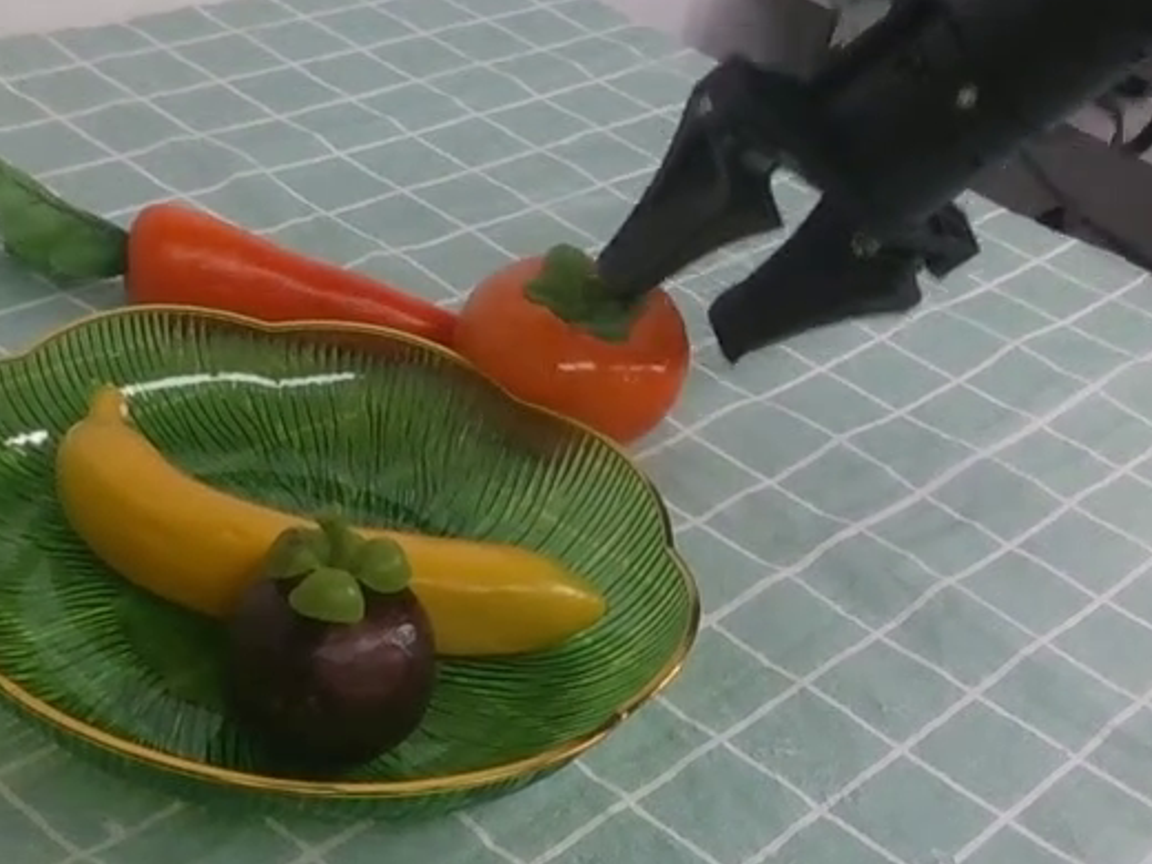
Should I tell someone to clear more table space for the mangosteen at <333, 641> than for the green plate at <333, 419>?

no

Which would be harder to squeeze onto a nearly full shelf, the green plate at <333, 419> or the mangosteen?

the green plate

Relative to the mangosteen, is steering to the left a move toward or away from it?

toward

